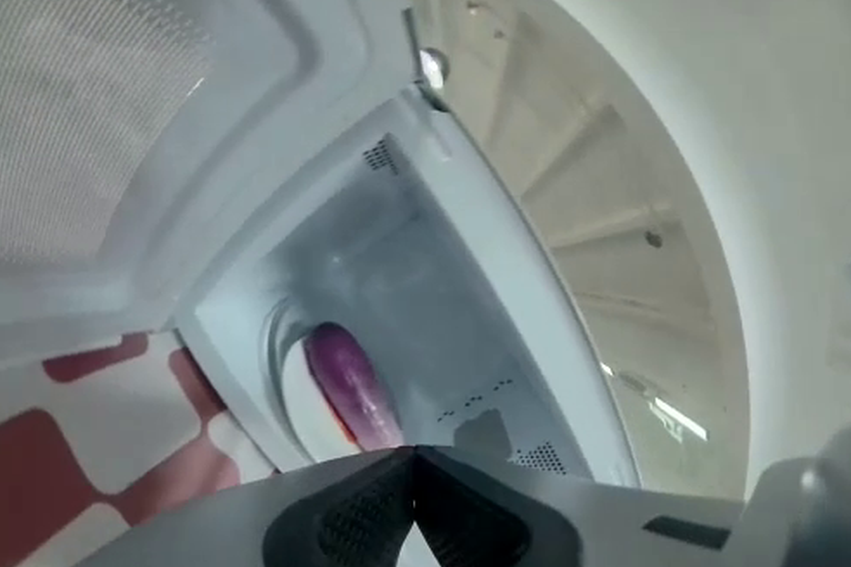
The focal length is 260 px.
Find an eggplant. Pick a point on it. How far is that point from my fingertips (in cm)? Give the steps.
Where the fingertips would meet: pixel (429, 436), depth ≈ 11.0 cm
Eggplant: pixel (343, 370), depth ≈ 20.6 cm
Ahead = object depth − fingertip depth = 20.6 − 11.0 = 9.6 cm
Right of the fingertips ≈ -6.4 cm
Down from the fingertips ≈ -0.9 cm
Total distance = √(ahead² + right² + down²) = √(9.6² + (-6.4)² + (-0.9)²) = 11.6 cm
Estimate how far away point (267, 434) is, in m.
0.167
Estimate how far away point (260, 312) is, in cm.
21.4
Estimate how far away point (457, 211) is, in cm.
12.8
